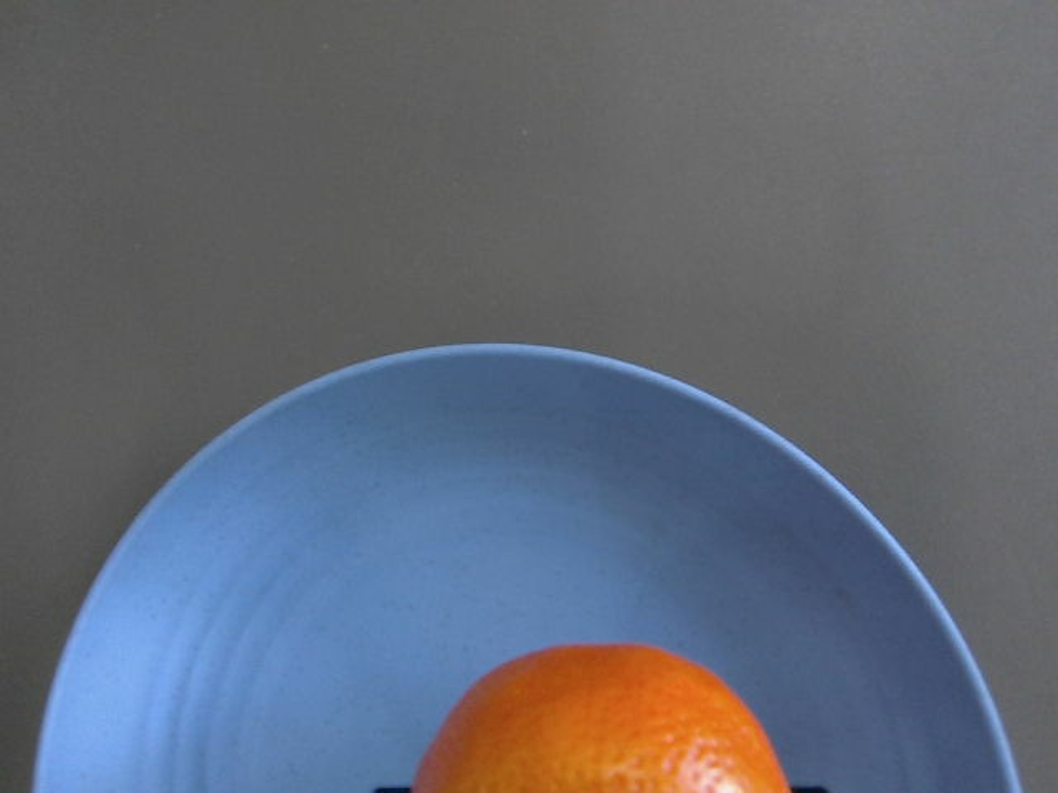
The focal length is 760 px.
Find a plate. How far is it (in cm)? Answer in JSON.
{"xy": [412, 529], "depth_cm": 20.4}
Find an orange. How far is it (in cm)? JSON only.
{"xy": [605, 727], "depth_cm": 12.3}
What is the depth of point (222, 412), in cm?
22.5
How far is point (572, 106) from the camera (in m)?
0.215
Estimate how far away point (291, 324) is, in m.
0.223
